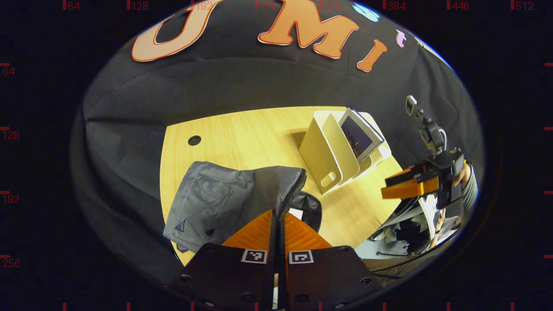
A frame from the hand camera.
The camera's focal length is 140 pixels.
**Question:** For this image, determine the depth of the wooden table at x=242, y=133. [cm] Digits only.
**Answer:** 55

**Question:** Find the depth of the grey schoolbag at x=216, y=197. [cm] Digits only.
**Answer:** 36

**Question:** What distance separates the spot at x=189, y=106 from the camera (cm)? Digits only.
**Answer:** 46

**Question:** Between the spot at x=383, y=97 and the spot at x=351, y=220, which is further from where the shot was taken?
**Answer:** spot at x=383, y=97

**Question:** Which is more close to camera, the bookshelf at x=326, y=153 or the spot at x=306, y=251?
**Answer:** spot at x=306, y=251

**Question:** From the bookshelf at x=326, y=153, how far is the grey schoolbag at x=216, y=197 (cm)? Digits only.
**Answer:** 35

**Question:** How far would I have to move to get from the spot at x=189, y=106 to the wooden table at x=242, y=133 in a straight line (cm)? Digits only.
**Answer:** 28

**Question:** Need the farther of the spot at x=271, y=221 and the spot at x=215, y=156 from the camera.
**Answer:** spot at x=215, y=156

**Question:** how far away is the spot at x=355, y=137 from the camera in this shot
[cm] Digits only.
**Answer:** 40

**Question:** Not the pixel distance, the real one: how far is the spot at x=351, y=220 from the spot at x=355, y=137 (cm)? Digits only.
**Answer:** 34

